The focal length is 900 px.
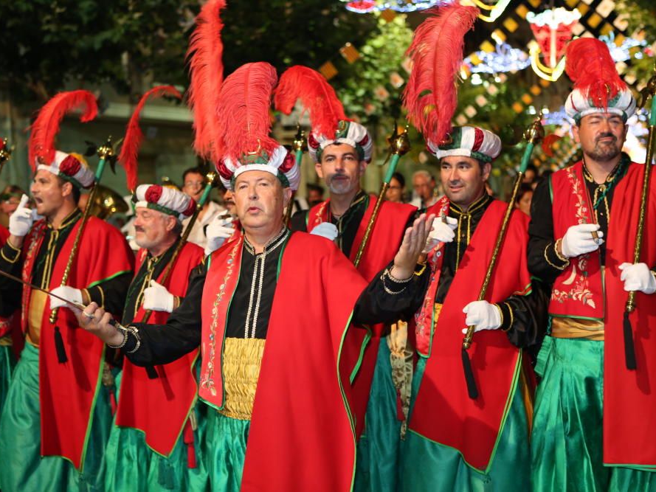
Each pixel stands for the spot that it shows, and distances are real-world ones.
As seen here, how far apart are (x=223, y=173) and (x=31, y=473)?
2891 mm

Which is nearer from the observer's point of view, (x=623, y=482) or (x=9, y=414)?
(x=623, y=482)

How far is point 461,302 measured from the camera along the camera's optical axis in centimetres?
497

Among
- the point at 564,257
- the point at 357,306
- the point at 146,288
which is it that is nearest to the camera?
the point at 357,306

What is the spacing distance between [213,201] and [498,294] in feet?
17.4

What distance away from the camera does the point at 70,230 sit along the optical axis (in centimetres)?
631

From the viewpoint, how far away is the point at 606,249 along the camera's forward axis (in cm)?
462

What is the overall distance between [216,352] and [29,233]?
10.2 feet

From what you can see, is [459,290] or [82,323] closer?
[82,323]

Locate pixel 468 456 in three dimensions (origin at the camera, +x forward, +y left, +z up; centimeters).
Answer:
(484, -76, -113)

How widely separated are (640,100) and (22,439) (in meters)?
4.44

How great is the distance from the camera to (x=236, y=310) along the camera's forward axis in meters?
4.15

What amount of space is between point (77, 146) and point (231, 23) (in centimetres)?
679

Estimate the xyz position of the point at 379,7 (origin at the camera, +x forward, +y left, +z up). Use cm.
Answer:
(959, -55, 254)

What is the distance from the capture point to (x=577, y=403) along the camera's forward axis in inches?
183

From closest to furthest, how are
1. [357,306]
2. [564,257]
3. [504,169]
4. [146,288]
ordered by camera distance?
[357,306], [564,257], [146,288], [504,169]

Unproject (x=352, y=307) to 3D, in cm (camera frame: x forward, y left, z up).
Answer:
(388, -10, -27)

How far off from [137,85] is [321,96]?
1191cm

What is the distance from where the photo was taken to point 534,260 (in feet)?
15.8

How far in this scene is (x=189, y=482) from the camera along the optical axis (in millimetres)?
5363

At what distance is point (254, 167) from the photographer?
419cm

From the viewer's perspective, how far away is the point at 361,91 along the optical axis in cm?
1321

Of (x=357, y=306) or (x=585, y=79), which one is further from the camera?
(x=585, y=79)
